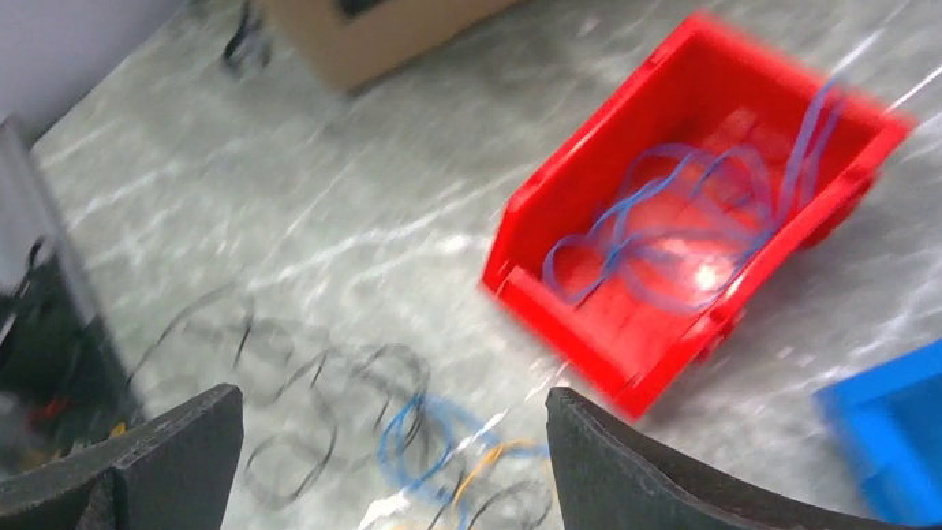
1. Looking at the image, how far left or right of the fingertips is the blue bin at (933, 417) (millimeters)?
Right by 263 millimeters.
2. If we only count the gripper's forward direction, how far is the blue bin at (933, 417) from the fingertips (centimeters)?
7.2 centimeters.
